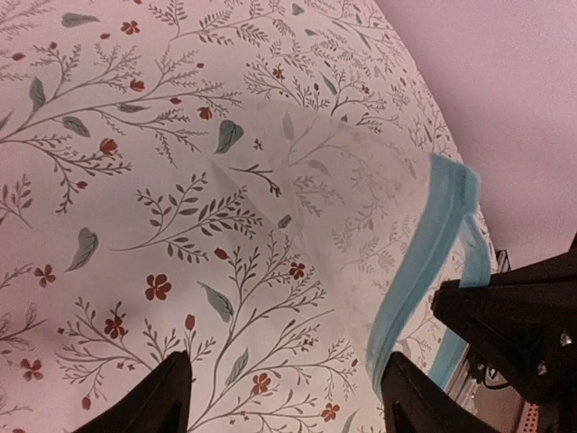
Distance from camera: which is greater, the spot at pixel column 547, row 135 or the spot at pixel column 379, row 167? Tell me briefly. It's the spot at pixel column 547, row 135.
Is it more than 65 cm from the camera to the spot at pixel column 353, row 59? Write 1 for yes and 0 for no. 0
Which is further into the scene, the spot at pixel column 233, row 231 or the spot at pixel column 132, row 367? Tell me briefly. Farther: the spot at pixel column 233, row 231
